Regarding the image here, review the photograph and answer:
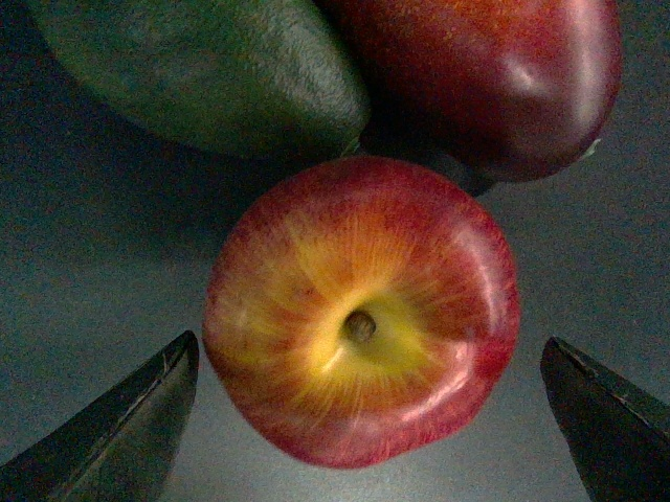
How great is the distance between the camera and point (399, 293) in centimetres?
8.5

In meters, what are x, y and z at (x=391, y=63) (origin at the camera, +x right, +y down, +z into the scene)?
(0.014, -0.049, 0.105)

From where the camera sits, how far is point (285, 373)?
0.273ft

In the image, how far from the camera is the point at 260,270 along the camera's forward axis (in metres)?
0.08

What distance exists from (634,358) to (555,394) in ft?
0.33

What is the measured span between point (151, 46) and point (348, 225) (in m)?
0.06

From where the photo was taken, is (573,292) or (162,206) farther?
(573,292)

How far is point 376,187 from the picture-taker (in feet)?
0.27

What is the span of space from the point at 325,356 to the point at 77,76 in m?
0.09

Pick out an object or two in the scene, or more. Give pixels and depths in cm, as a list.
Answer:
- dark table (85, 263): 13.6 cm

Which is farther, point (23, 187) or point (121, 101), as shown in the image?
point (23, 187)

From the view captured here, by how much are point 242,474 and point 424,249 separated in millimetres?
116

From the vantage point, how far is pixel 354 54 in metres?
0.11

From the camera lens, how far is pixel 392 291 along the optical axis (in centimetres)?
8.5

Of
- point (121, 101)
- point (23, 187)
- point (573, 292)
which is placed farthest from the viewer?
point (573, 292)

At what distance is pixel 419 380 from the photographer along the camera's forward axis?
0.09 m

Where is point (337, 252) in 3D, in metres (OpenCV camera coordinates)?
(0.000, -0.001, 0.080)

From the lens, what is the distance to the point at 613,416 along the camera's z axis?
7.7 centimetres
